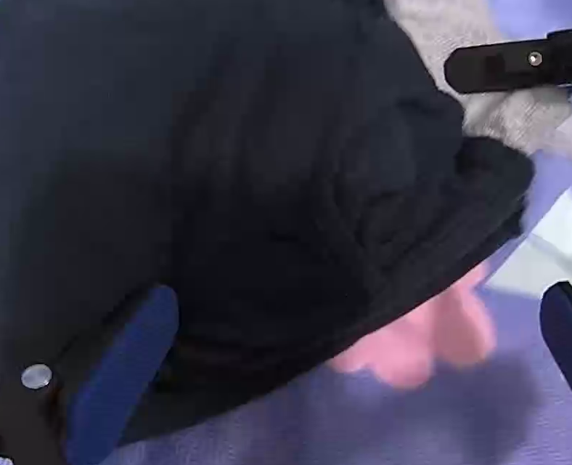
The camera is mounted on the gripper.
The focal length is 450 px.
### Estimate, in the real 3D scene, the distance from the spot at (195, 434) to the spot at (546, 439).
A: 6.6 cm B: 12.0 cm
B

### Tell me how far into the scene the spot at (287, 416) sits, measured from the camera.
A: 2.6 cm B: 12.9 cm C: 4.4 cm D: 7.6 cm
B

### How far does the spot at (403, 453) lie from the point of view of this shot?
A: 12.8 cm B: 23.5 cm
A

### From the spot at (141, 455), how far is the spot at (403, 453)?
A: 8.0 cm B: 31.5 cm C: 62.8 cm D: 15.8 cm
A

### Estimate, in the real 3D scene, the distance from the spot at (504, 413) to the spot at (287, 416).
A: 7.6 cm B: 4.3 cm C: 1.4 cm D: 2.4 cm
A

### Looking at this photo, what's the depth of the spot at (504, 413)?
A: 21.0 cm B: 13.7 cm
B

